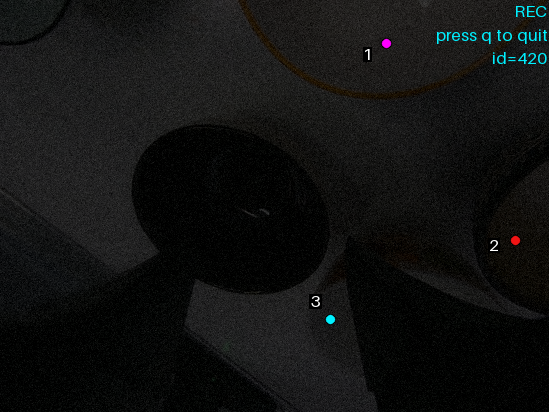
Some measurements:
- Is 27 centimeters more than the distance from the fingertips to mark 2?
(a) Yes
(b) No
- a
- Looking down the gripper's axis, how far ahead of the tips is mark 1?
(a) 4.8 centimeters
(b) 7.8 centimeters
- b
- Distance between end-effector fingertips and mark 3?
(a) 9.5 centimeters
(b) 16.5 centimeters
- a
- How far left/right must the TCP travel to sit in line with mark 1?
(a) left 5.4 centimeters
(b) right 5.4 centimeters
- b
